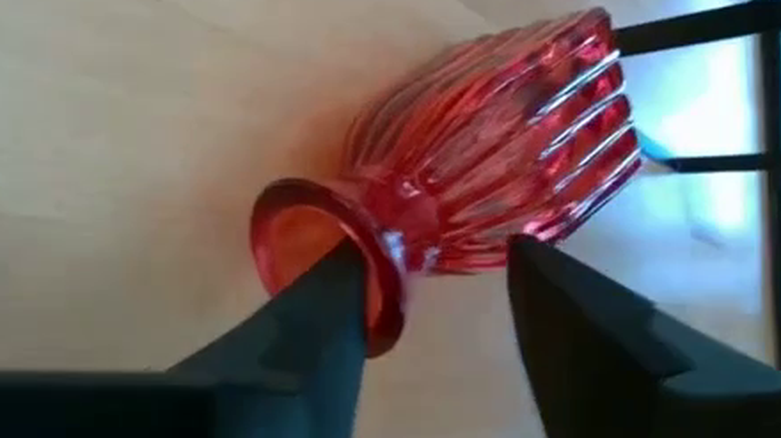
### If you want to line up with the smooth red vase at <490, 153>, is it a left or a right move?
right

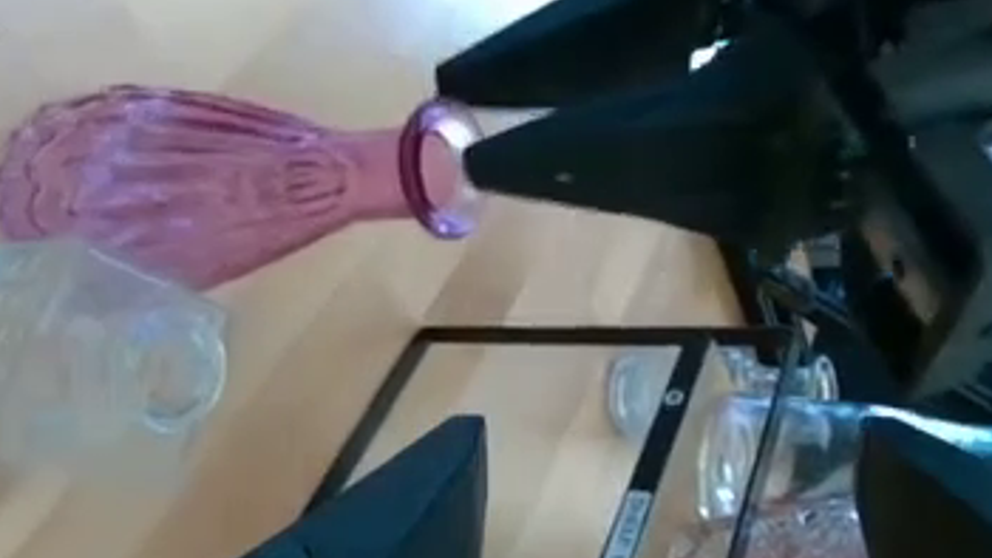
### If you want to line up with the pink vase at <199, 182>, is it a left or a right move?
left

